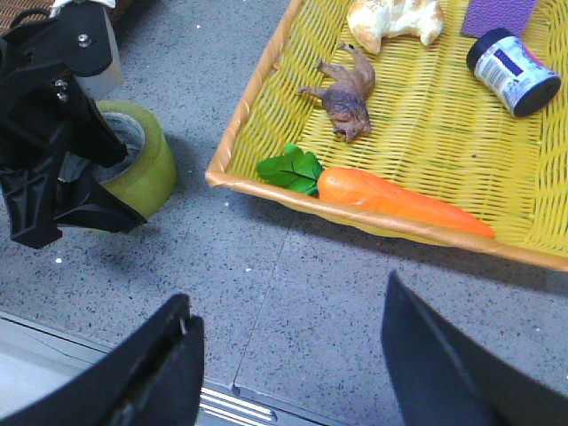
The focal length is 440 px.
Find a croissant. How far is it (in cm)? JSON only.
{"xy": [374, 19], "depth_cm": 44.6}
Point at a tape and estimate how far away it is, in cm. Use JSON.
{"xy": [143, 181], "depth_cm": 35.6}
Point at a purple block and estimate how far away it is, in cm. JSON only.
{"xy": [485, 15], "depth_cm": 44.9}
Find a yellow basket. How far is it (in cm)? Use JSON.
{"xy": [446, 141], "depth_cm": 40.5}
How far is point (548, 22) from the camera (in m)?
0.475
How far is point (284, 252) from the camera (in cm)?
36.1
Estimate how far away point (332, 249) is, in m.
0.361
